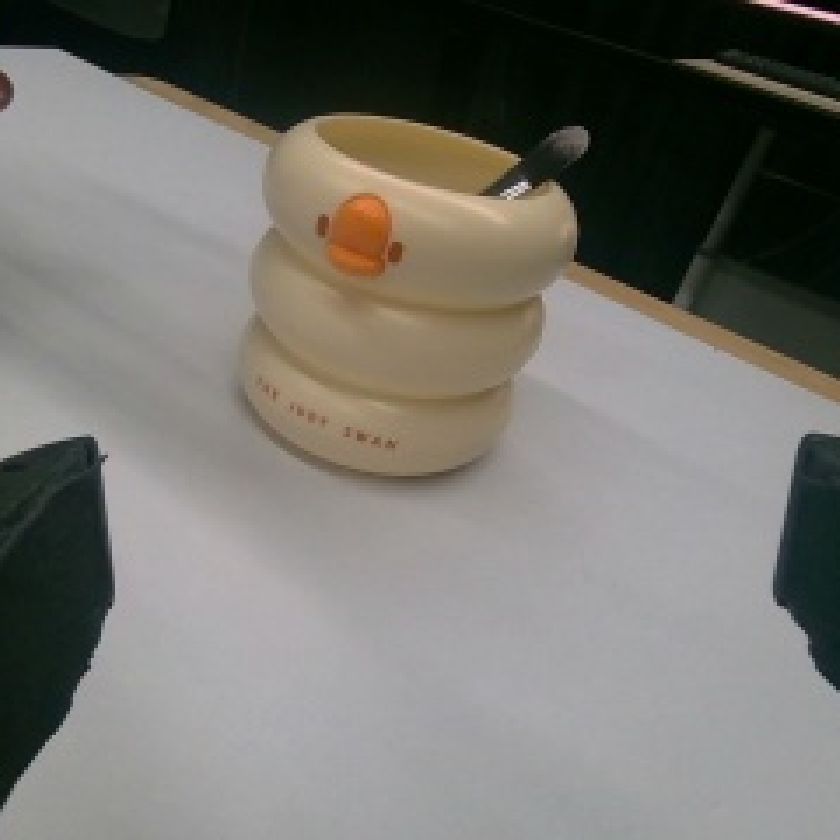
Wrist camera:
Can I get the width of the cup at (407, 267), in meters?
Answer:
0.097 meters
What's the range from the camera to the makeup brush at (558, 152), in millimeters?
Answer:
245 millimeters
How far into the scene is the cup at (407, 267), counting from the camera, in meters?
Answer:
0.211 meters
